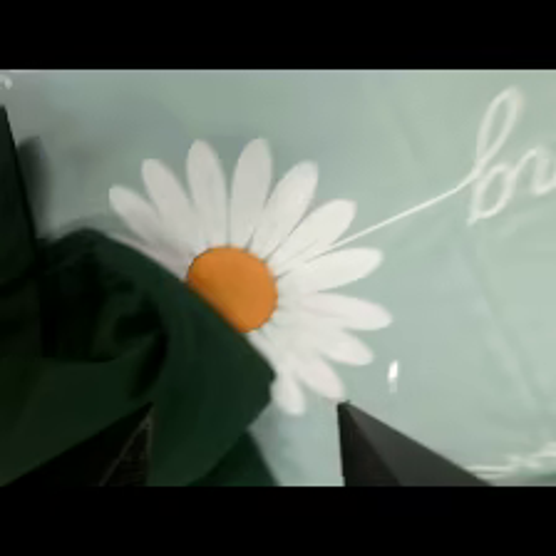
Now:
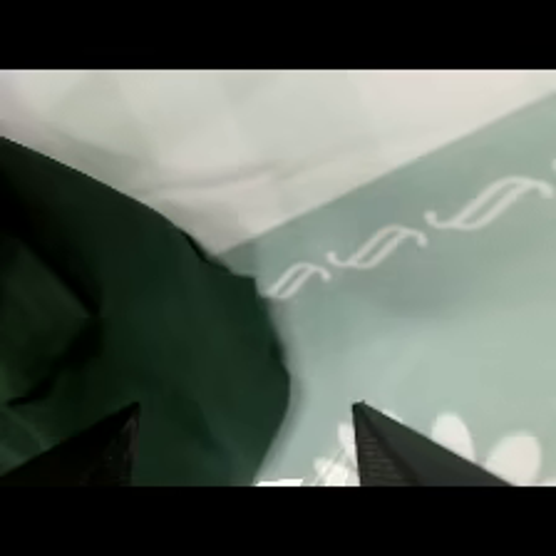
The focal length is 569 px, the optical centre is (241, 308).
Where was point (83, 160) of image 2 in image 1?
out of view
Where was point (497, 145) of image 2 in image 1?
out of view
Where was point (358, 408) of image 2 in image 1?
on the gripper
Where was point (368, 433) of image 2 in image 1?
on the gripper
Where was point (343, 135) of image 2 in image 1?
out of view
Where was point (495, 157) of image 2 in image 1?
out of view
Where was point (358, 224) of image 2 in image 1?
out of view
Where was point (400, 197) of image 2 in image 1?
out of view
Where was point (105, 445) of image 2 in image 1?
on the gripper
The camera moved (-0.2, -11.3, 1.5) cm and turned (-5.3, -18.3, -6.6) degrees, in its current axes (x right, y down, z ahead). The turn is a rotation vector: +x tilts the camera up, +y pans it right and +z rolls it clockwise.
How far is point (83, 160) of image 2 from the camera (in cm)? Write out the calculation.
In image 1: out of view, so can't triangulate
Depth by eye ≈ 23.0 cm
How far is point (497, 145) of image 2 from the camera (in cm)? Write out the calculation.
In image 1: out of view, so can't triangulate
Depth by eye ≈ 14.7 cm
